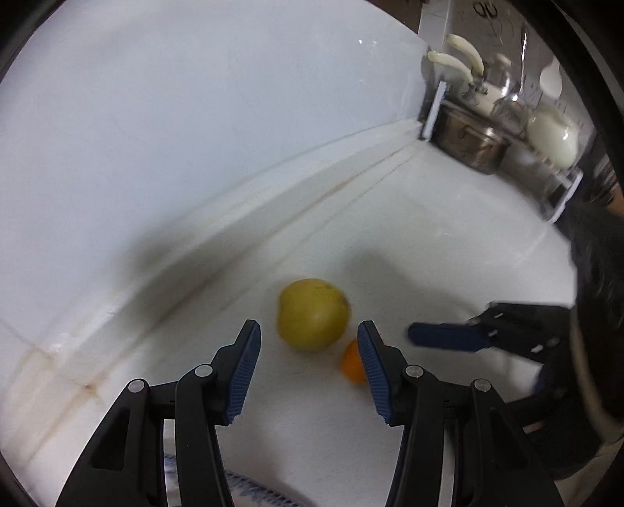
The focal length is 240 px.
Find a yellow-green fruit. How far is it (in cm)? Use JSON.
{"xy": [312, 312], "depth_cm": 13.7}
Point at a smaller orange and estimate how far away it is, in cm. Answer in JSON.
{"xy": [354, 372], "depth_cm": 13.8}
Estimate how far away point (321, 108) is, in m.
0.198
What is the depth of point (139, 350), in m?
0.146
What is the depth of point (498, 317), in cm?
11.8
